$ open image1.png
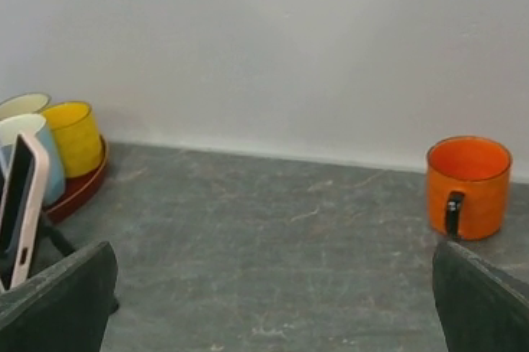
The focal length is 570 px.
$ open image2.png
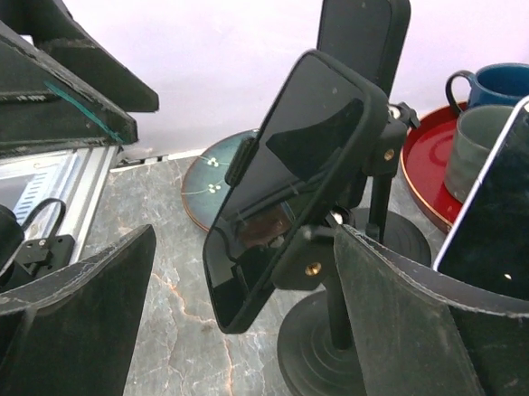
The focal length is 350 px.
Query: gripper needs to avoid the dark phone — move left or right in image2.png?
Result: left
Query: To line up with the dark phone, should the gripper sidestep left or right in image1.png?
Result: left
